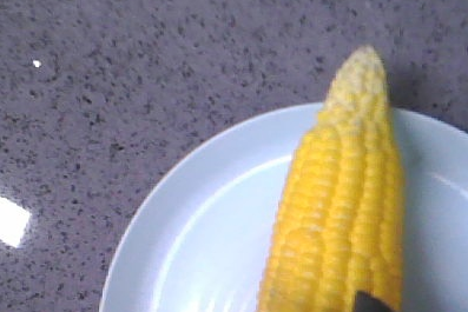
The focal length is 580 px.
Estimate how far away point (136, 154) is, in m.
0.278
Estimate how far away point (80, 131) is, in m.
0.294
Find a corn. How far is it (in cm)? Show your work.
Location: (337, 227)
Endpoints: (265, 268), (400, 285)
Apparent size = sqrt((400 - 265)^2 + (285 - 268)^2) = 136 px
Physical size ≈ 4.3 cm
Distance = focal length * physical size / apparent size = 580 * 4.3 / 136 = 18.3 cm
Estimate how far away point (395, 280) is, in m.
0.185
